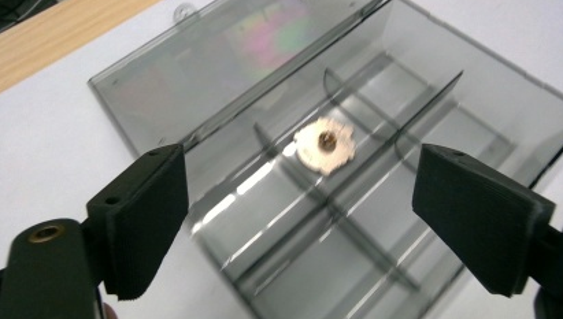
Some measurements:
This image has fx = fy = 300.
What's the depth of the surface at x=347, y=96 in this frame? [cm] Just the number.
20.0

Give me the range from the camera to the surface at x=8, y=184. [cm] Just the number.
19.0

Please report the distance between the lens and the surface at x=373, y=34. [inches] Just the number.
8.0

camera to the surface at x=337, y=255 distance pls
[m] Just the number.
0.166

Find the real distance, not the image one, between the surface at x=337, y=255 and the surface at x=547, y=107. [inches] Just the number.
5.4

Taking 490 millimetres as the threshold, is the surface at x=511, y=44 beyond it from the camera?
No.

